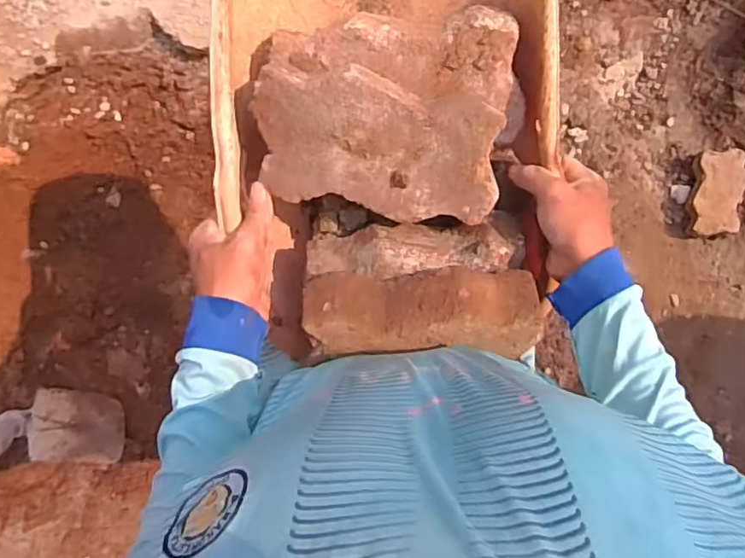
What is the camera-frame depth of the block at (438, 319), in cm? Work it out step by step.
Edge pixels: (303, 311), (544, 312)
Real size parallel to the image plane ≈ 20.5 cm
Apparent size = √((544 - 303)² + (312 - 311)²) = 241 px
Focal length ≈ 590 px
Distance from the camera = focal length · real size / apparent size = 590 · 20.5 / 241 = 50.2 cm
